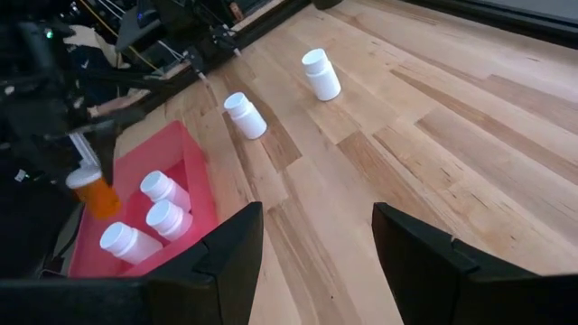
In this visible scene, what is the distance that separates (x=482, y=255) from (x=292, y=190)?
0.318 metres

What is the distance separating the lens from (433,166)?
0.315 meters

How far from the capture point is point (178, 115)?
67.0cm

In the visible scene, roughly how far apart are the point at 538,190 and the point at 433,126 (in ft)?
0.403

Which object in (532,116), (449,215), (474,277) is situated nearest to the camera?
(474,277)

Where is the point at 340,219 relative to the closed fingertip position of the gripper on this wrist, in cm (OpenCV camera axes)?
(4.3, 4.4, 21.5)

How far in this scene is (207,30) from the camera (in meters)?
0.704

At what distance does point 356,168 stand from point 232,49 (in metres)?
0.521

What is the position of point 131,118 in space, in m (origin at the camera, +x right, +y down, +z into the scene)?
(-0.210, -0.057, 0.382)

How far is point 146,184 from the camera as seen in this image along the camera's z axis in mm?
403

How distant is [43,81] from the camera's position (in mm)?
316

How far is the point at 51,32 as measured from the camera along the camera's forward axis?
33.8cm

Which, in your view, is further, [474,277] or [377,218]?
[377,218]

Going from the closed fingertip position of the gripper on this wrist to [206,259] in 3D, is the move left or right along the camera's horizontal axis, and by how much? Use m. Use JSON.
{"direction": "left", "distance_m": 0.030}

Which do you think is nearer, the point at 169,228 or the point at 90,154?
the point at 169,228

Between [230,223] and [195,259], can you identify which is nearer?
[195,259]

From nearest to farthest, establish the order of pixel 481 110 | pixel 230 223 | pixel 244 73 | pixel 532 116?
1. pixel 230 223
2. pixel 532 116
3. pixel 481 110
4. pixel 244 73

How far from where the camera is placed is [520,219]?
248 millimetres

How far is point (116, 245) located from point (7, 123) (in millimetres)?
173

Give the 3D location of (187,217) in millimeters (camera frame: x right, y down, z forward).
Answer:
(-133, 69, 371)

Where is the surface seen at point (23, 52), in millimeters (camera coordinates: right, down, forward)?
(-287, -117, 312)

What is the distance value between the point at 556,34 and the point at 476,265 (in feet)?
1.392

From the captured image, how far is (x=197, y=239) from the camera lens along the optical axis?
13.27 inches

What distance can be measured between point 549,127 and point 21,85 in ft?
1.756

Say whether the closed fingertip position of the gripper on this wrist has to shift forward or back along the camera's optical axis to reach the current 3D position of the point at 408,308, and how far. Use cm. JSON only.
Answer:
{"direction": "back", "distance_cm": 2.9}

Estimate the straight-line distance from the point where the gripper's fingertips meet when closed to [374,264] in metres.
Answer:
0.198

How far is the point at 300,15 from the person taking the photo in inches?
28.11
